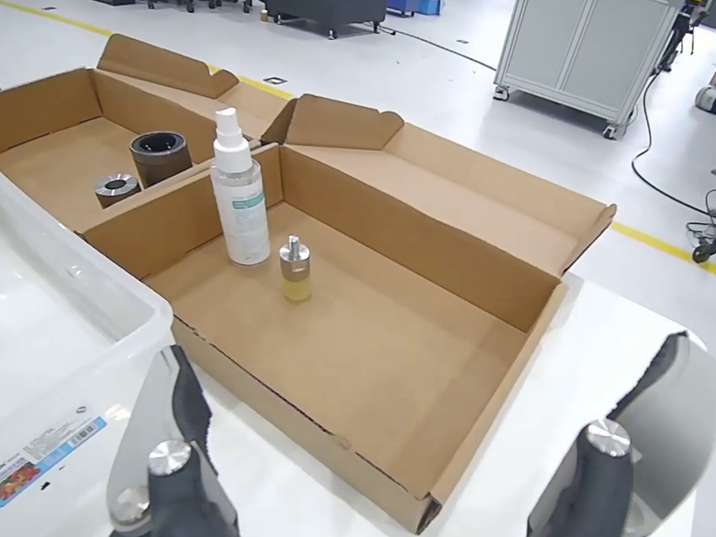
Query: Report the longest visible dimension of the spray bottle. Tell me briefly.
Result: About 13.6 cm, I think.
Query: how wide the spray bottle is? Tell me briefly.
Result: About 3.9 cm, judging by the image.
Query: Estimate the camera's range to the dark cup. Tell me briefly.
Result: I'd say 36.8 cm.
